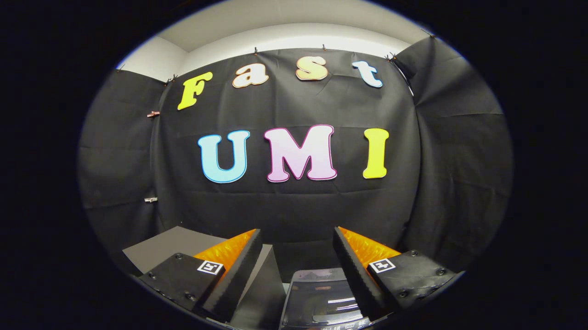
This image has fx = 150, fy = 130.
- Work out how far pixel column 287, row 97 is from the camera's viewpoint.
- 759 mm, roughly.
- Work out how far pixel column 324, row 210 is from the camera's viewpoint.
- 783 mm, roughly.
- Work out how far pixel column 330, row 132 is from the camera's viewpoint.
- 766 mm, roughly.
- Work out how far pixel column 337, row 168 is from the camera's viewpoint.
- 775 mm, roughly.
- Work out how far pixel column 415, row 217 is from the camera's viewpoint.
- 727 mm, roughly.
